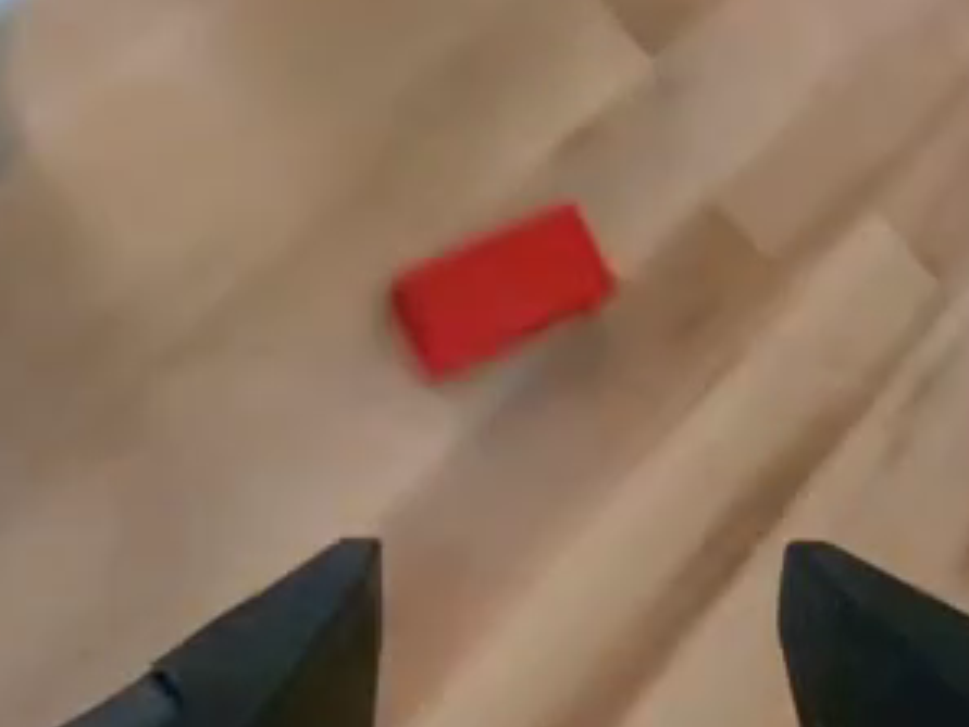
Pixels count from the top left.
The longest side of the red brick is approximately 64 millimeters.
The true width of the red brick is 32 millimeters.
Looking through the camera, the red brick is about 297 millimeters away.
